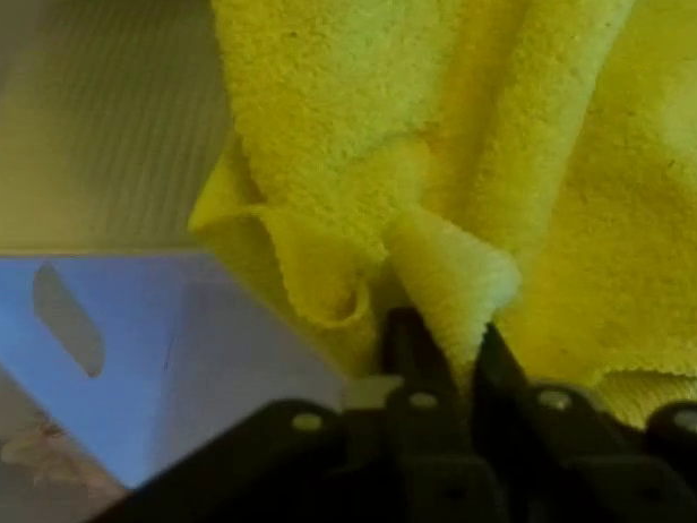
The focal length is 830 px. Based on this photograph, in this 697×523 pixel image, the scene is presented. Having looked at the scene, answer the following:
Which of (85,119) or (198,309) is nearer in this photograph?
(85,119)

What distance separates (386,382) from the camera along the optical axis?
0.142 metres

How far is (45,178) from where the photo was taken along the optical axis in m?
0.311

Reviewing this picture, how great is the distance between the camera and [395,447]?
0.114m

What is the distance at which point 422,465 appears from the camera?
0.342ft

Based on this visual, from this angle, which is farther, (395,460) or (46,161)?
(46,161)

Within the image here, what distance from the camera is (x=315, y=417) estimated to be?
0.120m

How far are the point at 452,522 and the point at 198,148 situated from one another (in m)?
0.243

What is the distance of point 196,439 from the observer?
53.8 cm

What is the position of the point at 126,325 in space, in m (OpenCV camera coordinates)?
(-0.149, 0.043, 0.548)

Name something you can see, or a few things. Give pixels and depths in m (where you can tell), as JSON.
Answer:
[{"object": "yellow towel", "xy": [355, 42]}, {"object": "basket", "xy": [95, 144], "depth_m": 0.321}]

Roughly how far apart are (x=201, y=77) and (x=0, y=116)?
0.283 ft

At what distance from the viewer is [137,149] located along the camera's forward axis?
1.042 ft

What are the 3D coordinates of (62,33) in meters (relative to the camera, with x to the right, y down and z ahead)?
(-0.131, -0.105, 0.372)

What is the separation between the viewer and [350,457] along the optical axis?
12.2 cm

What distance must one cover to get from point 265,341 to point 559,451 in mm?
475

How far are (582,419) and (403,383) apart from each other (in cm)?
2.8

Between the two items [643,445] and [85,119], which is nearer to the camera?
[643,445]
